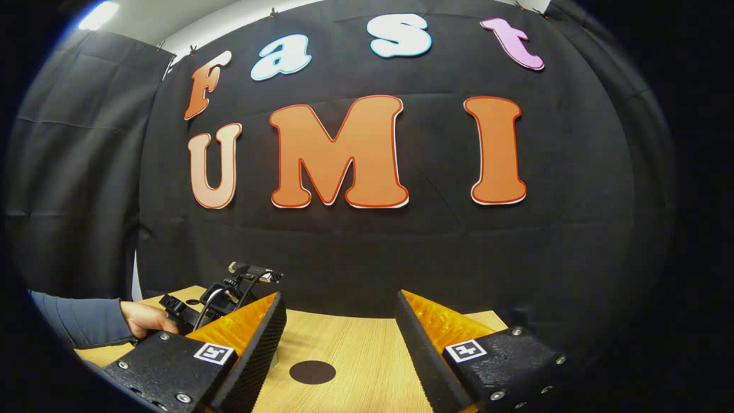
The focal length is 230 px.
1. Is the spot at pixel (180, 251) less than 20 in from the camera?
No.
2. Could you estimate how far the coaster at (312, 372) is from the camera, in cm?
37.2 cm.
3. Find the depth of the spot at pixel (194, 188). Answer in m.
0.685 m.
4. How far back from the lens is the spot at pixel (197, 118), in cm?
66.9 cm.
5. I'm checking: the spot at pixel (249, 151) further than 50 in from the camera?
No.
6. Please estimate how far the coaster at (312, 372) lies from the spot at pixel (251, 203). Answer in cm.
54.2 cm.
